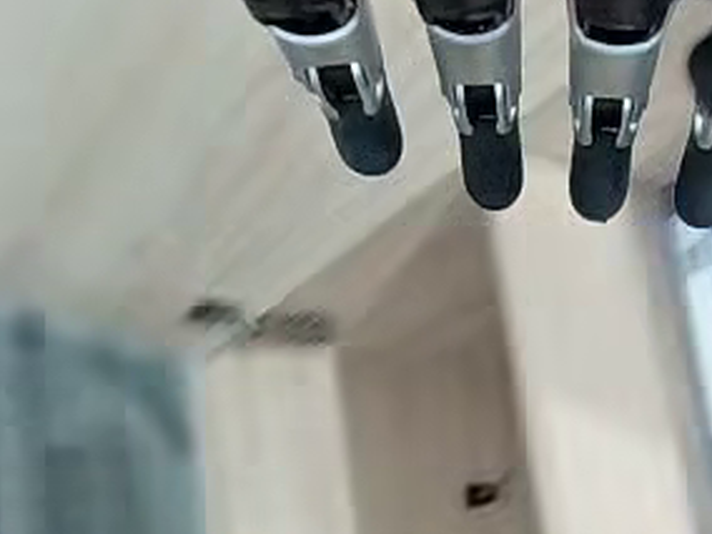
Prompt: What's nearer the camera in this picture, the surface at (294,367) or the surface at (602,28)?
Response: The nearer one is the surface at (602,28).

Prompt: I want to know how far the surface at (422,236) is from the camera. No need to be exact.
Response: About 46 cm.

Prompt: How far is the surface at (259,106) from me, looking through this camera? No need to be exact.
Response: 38 cm from the camera.

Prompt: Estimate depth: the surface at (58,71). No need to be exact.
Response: That's 39 cm.

